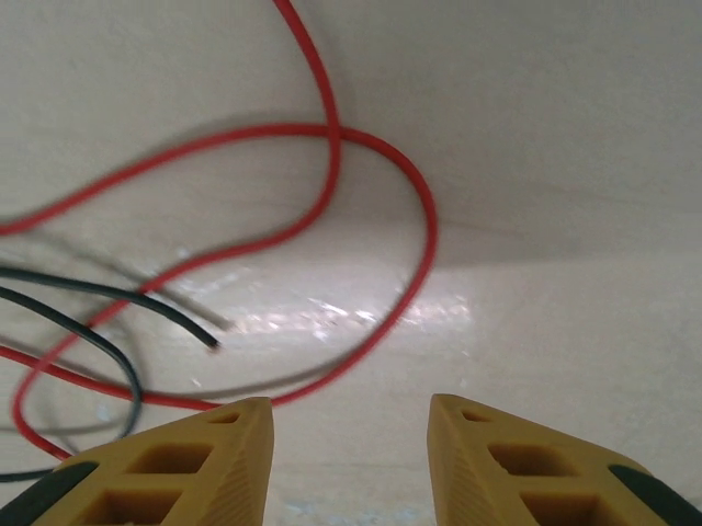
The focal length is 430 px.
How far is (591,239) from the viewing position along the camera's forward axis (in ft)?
0.388

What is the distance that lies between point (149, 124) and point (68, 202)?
0.118ft

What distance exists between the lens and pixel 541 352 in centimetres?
13.2

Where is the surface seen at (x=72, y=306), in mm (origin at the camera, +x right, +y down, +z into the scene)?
(-89, 15, 139)

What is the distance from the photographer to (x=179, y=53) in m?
0.108

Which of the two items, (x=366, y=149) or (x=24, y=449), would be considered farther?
(x=24, y=449)

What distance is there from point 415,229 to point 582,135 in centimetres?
4.8

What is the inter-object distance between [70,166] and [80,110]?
0.054 feet

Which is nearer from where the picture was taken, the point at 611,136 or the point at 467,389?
the point at 611,136

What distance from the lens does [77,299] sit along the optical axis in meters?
0.138

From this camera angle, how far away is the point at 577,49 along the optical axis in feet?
0.333

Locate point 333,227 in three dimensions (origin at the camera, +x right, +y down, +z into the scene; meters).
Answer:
(-0.004, -0.009, 0.123)

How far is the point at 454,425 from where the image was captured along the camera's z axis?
76 mm

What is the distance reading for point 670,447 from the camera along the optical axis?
0.466 ft

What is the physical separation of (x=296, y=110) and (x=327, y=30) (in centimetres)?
2.0

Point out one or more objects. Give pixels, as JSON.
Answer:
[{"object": "tangled cables", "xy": [431, 236]}]

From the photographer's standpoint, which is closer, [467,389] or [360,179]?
[360,179]

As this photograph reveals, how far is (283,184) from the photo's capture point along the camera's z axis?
119 millimetres
